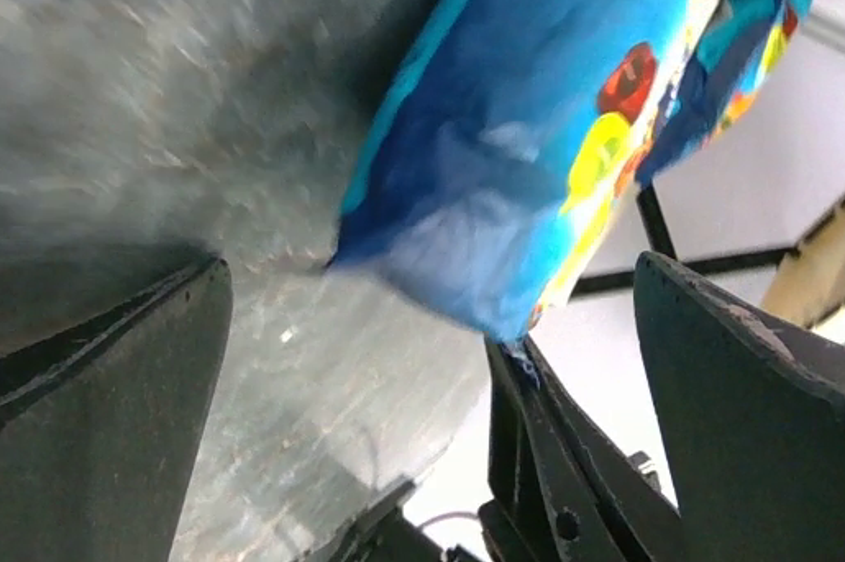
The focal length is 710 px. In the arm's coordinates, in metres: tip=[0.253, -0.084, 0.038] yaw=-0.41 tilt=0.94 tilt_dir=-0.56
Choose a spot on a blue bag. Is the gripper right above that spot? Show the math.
Blue bag: pixel (537, 79)
Where the gripper would land: (404, 250)
Offset right in the picture ≈ 0.042 m
Offset up in the picture ≈ 0.019 m
Picture right, in the arm's axes = (cos(yaw), sin(yaw)) = (cos(-0.41), sin(-0.41)) = (0.917, -0.399)
Picture up, in the arm's axes = (-sin(yaw), cos(yaw)) = (0.399, 0.917)
Move = offset right · picture right + offset up · picture up = 0.042 · (0.917, -0.399) + 0.019 · (0.399, 0.917) = (0.046, 0.001) m
New position = tip + move = (0.253, -0.084) + (0.046, 0.001) = (0.299, -0.083) m
Length of the move = √(0.046² + 0.001²) = 0.046 m
Lined up (within 0.02 m)? 0.046 ≥ 0.02, so no
